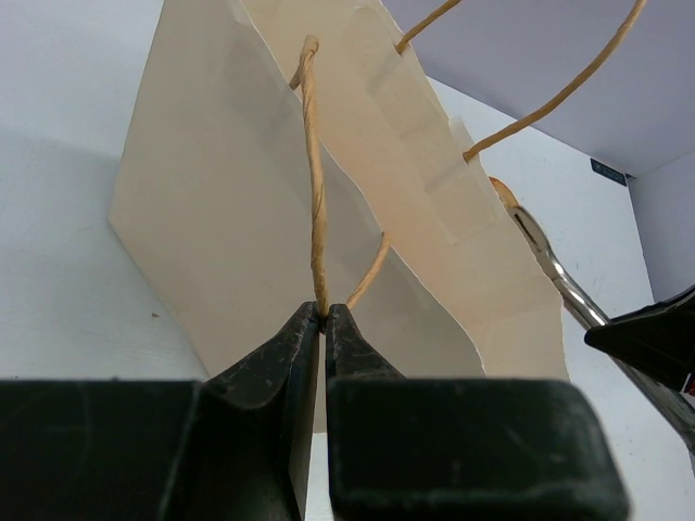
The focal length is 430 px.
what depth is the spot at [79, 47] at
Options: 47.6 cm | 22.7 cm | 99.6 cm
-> 47.6 cm
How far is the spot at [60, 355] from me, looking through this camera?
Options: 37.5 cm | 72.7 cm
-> 37.5 cm
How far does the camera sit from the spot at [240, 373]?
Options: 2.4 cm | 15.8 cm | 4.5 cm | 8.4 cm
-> 8.4 cm
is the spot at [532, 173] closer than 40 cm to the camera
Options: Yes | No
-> No
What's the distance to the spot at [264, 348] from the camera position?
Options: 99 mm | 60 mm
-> 99 mm
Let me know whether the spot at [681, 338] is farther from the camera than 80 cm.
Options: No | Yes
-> No
